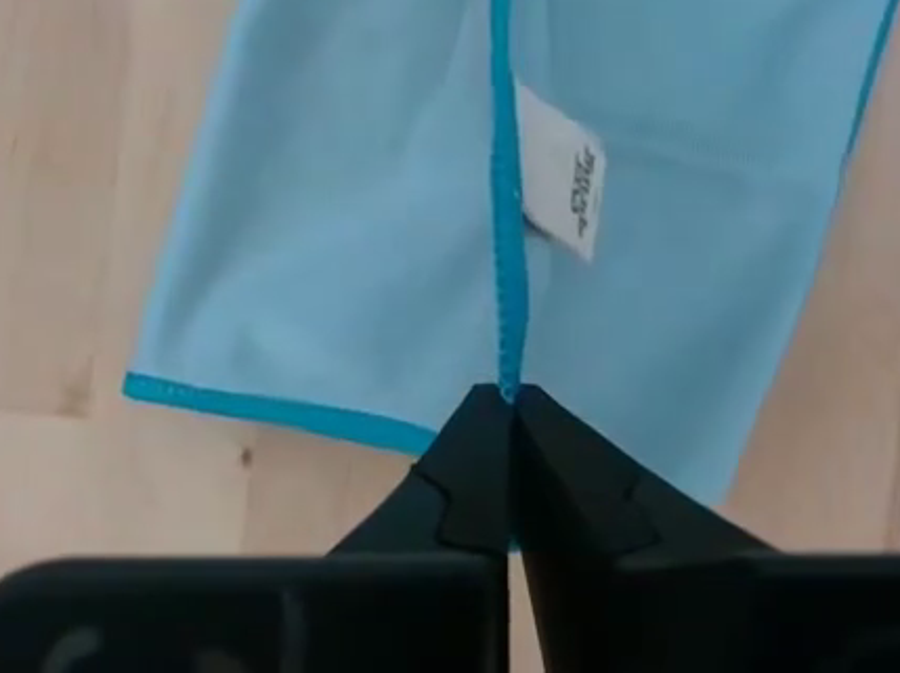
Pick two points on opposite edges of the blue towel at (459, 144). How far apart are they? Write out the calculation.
Real size ≈ 18.0 cm
Edges: (212, 96), (828, 218)
Apparent size = √((828 - 212)² + (218 - 96)²) = 628 px
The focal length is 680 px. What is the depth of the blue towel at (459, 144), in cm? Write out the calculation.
Depth = focal length × real size / apparent size = 680 × 18.0 / 628 = 19.5 cm
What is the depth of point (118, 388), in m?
0.192
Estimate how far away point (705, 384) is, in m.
0.196
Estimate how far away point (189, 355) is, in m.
0.188
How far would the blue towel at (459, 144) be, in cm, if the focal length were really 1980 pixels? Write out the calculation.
Depth = focal length × real size / apparent size = 1980 × 18.0 / 628 = 56.8 cm
